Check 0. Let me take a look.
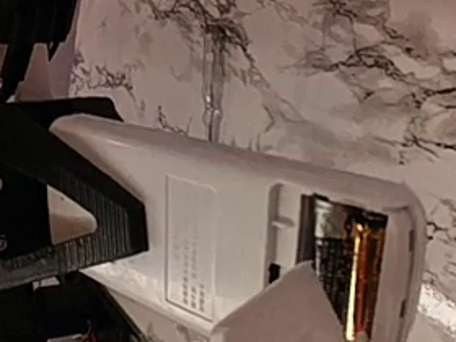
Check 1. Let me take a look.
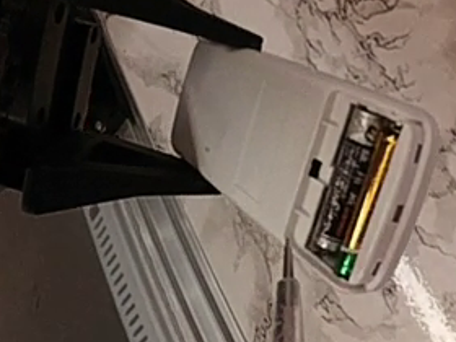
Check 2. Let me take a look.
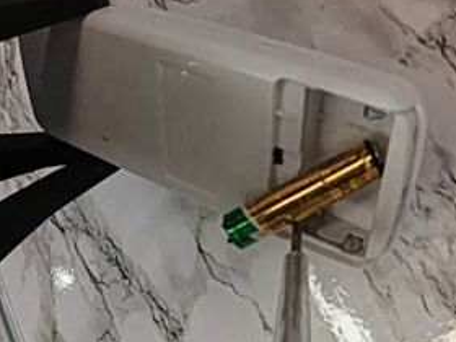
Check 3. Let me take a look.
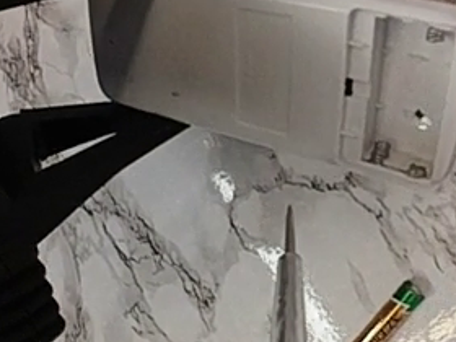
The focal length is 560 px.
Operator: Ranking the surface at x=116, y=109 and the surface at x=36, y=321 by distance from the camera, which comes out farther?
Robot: the surface at x=116, y=109
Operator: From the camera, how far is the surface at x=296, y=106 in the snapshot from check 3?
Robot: 16.4 cm
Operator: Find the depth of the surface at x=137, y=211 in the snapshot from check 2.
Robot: 25.7 cm
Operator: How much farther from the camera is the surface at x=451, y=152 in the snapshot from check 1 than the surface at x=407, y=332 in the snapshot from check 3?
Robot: 8.7 cm
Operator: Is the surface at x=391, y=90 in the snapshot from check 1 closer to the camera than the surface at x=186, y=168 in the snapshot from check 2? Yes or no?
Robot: no
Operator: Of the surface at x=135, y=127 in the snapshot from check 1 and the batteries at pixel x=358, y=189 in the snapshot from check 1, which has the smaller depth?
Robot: the batteries at pixel x=358, y=189 in the snapshot from check 1
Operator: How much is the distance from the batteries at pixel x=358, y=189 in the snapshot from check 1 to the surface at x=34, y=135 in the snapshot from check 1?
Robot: 13.8 cm
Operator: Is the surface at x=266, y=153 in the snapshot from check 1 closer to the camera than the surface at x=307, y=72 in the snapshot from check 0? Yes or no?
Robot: yes
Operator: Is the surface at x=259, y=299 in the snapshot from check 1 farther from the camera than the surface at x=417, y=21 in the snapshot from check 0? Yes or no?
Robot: yes
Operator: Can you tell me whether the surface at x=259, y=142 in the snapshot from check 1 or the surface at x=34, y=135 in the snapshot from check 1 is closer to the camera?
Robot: the surface at x=259, y=142 in the snapshot from check 1
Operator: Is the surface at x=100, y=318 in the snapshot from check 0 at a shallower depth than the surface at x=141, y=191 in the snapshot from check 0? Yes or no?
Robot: no
